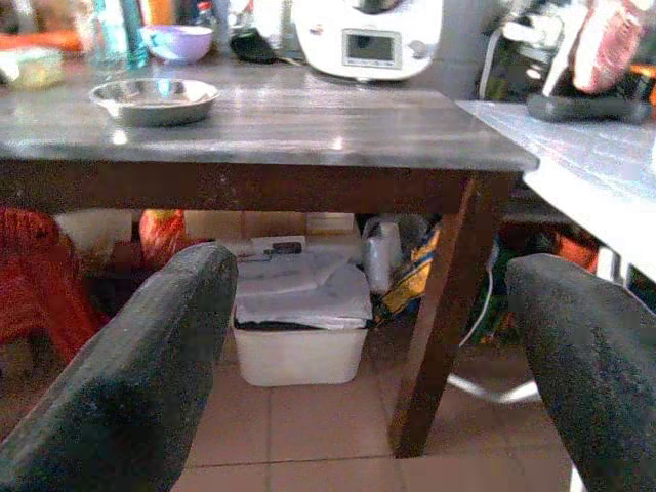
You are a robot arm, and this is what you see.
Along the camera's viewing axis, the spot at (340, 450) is 0.91 m out.
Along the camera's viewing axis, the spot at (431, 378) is 0.74 m out.
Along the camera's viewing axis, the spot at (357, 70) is 0.78 m out.
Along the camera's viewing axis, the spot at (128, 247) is 1.08 m out.
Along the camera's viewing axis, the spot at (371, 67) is 0.78 m out.
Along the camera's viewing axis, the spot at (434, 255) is 0.64 m out.
